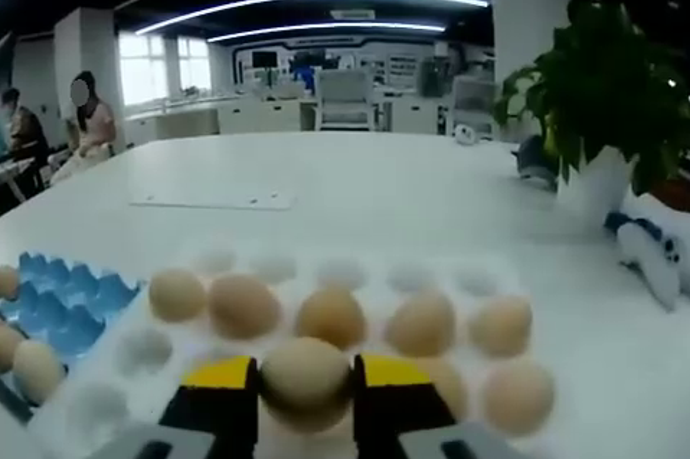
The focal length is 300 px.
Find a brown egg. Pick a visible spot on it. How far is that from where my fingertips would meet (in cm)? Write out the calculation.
Where the fingertips would meet: pixel (331, 339), depth ≈ 12.8 cm
Brown egg: pixel (329, 317), depth ≈ 15.8 cm
Forward = object depth - fingertip depth = 15.8 - 12.8 = 3.0 cm
Right of the fingertips ≈ 0.1 cm
Down from the fingertips ≈ 0.0 cm
Total distance = sqrt(forward^2 + right^2 + down^2) = sqrt(3.0^2 + 0.1^2 + 0.0^2) = 3.0 cm
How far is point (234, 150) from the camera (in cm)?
76.0
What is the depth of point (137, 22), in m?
4.029
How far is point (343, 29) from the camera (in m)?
5.525
